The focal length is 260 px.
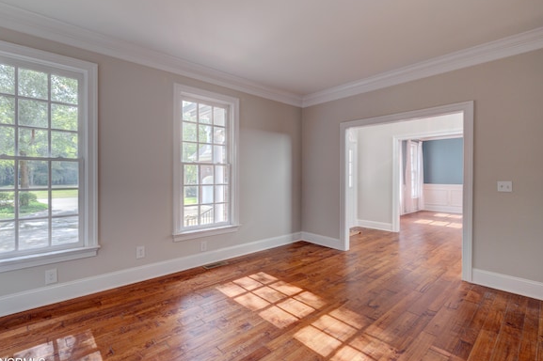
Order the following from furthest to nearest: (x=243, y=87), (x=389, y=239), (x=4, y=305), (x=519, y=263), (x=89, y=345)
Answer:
(x=389, y=239)
(x=243, y=87)
(x=519, y=263)
(x=4, y=305)
(x=89, y=345)

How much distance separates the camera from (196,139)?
3737 millimetres

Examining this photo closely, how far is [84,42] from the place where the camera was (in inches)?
107

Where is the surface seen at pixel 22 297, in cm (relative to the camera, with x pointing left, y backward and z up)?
(235, -240, -110)

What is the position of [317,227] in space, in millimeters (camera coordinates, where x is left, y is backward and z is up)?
(-858, -4999, -889)

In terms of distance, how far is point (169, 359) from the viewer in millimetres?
1830

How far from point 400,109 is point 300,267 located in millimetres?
2670

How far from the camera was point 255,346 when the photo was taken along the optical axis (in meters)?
2.00

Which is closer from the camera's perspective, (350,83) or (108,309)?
(108,309)

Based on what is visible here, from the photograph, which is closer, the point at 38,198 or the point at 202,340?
the point at 202,340

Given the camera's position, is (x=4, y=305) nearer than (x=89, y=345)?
No

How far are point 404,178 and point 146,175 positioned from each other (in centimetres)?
850

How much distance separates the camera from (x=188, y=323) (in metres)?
2.27

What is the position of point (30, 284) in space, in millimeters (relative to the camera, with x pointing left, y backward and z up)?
(2307, -2450, -993)

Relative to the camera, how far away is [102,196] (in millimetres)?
2837

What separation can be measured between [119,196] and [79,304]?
1.14 m

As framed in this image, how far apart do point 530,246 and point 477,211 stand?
55cm

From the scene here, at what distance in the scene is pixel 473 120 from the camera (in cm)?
324

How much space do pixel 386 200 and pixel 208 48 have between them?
511cm

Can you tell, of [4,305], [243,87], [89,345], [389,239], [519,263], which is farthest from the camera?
[389,239]

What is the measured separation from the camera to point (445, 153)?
974 centimetres

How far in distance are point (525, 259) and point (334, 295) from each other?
2.09m

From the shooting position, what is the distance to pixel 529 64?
9.55 ft
